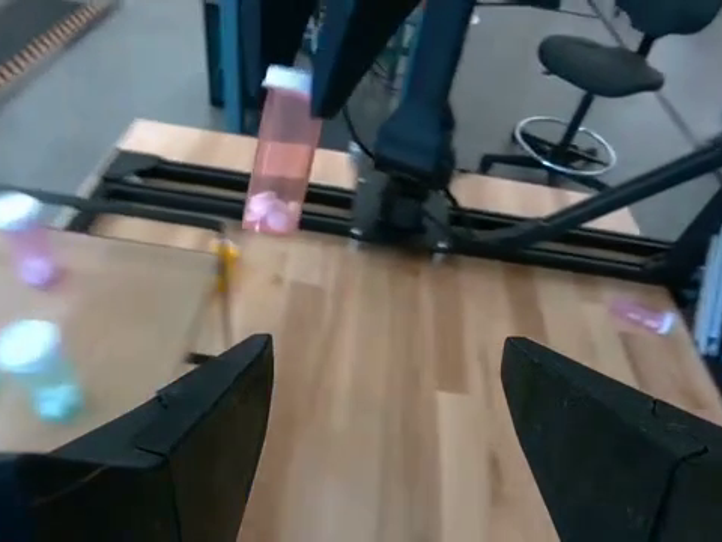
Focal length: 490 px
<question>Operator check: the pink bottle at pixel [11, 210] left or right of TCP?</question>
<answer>left</answer>
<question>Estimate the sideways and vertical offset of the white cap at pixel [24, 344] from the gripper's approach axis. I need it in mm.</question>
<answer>left by 168 millimetres; down by 55 millimetres</answer>
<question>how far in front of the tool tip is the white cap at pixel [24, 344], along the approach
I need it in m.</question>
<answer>0.109 metres</answer>
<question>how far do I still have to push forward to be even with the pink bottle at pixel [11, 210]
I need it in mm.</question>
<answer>187 millimetres</answer>
